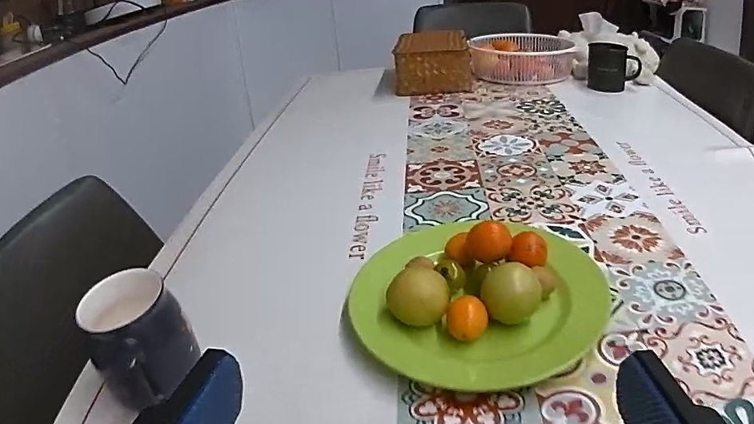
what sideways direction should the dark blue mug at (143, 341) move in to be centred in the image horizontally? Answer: Right
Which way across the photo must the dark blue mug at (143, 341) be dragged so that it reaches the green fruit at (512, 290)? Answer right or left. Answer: Right
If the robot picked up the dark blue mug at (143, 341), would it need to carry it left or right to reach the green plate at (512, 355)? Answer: Right
